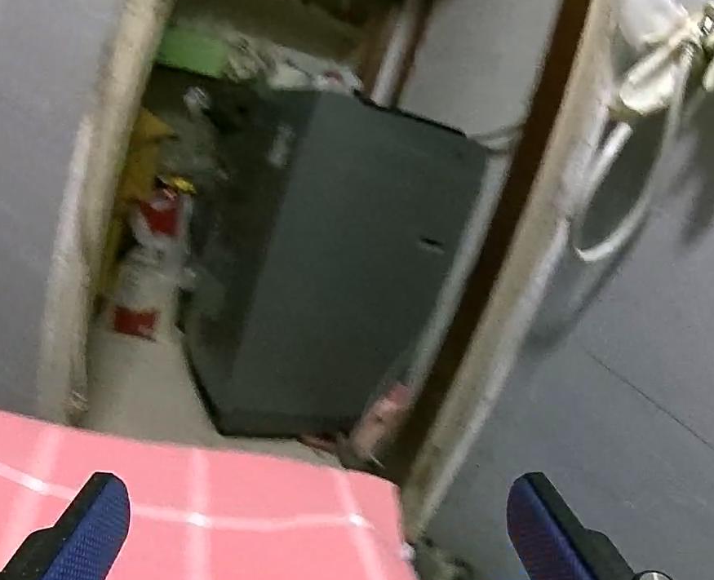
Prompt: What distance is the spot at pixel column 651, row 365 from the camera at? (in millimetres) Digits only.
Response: 720

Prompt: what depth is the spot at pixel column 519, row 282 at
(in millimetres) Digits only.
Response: 874

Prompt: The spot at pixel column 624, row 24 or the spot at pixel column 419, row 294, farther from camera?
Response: spot at pixel column 419, row 294

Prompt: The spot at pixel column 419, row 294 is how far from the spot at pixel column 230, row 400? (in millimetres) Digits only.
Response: 529

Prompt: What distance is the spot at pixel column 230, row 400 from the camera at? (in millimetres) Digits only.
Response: 1136

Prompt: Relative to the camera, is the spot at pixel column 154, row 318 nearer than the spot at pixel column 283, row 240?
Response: no

